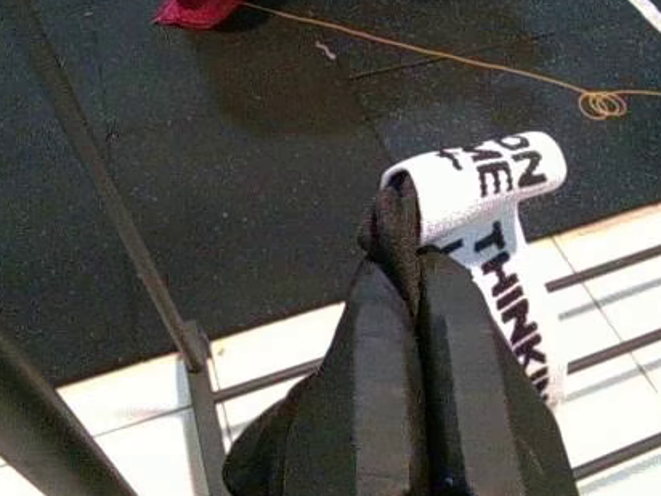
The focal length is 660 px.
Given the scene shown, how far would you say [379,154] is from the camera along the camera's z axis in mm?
1078

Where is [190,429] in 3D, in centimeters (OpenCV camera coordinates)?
(-17.3, 22.3, 83.2)

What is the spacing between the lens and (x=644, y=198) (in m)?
1.016

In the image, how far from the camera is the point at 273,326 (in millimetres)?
907

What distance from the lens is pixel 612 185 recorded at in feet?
3.382

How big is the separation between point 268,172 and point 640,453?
2.171 feet

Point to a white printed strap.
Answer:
(493, 214)

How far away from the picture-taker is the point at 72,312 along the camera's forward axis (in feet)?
3.046

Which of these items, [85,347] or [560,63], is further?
[560,63]

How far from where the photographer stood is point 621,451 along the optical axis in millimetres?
764

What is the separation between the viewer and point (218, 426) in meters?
0.740

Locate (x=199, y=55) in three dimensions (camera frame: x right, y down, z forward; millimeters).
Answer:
(-251, -372, 1239)

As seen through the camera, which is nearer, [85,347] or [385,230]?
[385,230]

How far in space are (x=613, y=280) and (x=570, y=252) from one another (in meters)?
0.072

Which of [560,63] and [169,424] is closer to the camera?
[169,424]

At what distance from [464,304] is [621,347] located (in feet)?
2.734

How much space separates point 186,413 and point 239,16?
2.703ft

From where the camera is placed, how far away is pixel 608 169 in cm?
104.8
